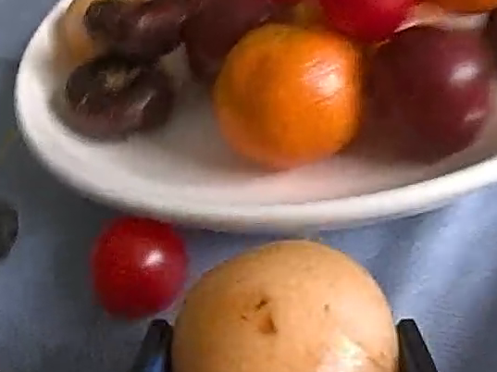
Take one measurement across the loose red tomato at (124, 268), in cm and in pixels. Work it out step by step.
Actual size ≈ 2.9 cm
Opposite edges: (90, 268), (188, 268)
Apparent size = 188 - 90 = 98 px
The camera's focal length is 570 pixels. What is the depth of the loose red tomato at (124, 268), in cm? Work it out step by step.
Depth = focal length × actual size / apparent size = 570 × 2.9 / 98 = 16.9 cm
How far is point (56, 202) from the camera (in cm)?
21.3
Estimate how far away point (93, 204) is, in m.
0.208
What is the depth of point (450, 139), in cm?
16.0
